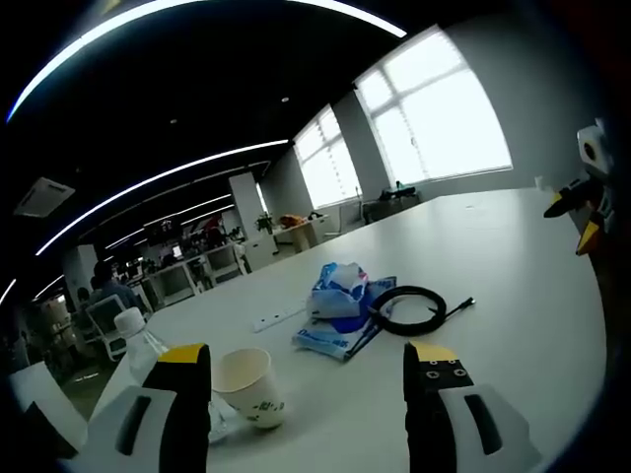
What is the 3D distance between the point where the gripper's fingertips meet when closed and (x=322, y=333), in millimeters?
213

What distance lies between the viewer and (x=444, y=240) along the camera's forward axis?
22.54 inches

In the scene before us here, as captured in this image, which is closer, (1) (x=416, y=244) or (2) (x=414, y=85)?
(1) (x=416, y=244)

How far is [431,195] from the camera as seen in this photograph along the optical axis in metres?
2.161

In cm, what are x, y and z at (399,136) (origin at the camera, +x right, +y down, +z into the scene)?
(115.5, -150.4, 230.9)

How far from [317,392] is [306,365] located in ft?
0.206

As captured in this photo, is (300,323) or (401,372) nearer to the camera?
(401,372)

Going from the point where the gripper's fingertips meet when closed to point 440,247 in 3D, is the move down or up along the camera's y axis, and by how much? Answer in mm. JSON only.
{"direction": "up", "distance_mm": 55}

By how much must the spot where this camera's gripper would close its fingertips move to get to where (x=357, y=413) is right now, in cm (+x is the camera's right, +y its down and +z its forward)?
(5.0, 12.4, 4.4)

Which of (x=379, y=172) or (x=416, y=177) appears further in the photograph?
(x=379, y=172)

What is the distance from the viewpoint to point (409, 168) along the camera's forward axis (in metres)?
2.401

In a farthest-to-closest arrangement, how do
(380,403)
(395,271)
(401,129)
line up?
(401,129) → (395,271) → (380,403)

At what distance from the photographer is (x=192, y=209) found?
4809 millimetres

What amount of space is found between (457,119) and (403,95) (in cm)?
83.1

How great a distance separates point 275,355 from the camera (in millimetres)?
317

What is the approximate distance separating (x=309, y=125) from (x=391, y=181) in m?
2.498

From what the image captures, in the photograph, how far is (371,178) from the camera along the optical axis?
3.064m

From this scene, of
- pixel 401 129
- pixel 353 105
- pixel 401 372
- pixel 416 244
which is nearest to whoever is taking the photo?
pixel 401 372

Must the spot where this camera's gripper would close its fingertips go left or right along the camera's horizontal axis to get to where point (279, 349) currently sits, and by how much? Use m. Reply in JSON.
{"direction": "left", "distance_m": 0.056}

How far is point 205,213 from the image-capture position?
5026 millimetres

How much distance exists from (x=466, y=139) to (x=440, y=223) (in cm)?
163.8

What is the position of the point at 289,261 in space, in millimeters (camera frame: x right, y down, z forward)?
(-113, 58, 987)

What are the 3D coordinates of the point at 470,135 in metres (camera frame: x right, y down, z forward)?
(1.619, -1.170, 1.434)

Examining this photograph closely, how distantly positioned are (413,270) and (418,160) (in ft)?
7.765

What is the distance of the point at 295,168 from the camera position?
496.6 centimetres

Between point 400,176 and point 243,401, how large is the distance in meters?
2.980

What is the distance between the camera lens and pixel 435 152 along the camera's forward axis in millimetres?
1939
